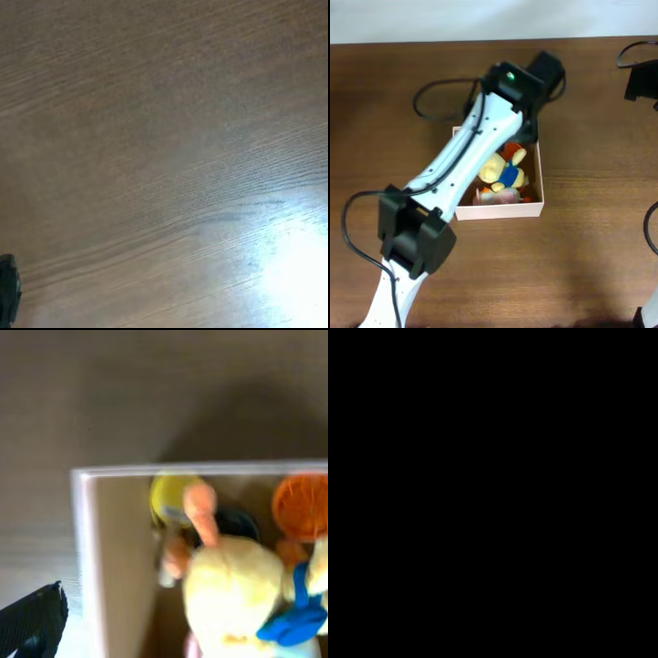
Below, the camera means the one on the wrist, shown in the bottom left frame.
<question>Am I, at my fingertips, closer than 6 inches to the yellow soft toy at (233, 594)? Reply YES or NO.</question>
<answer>YES</answer>
